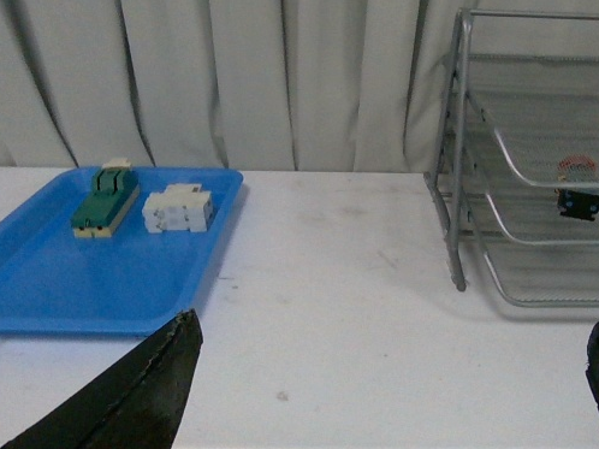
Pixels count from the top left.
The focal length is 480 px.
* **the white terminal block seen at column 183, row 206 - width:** 8.5 cm
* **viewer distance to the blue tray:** 53.1 cm
